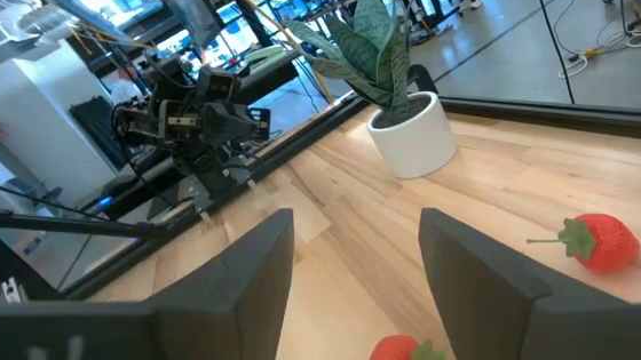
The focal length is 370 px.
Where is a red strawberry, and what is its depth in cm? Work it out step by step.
Location: (602, 245)
Edges: (577, 260), (598, 214)
Size in pixels = sqrt((598 - 577)^2 + (260 - 214)^2) = 51 px
True size ≈ 3.5 cm
Distance = focal length * true size / size in pixels = 370 * 3.5 / 51 = 25.4 cm
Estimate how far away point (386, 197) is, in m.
0.47
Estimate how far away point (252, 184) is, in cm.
73.0
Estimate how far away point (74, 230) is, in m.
0.66
